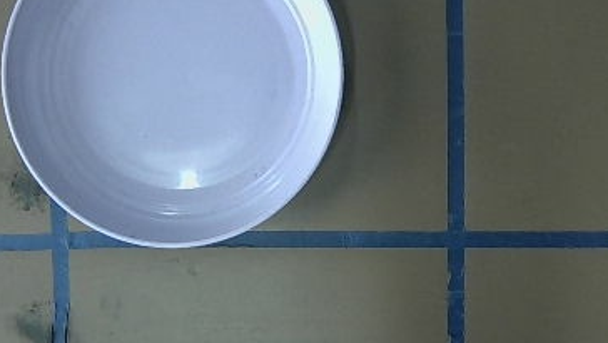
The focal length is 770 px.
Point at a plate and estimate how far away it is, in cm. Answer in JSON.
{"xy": [171, 74], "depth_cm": 46.3}
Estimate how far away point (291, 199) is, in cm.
43.7
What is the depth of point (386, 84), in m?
0.46
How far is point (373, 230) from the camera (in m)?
0.46
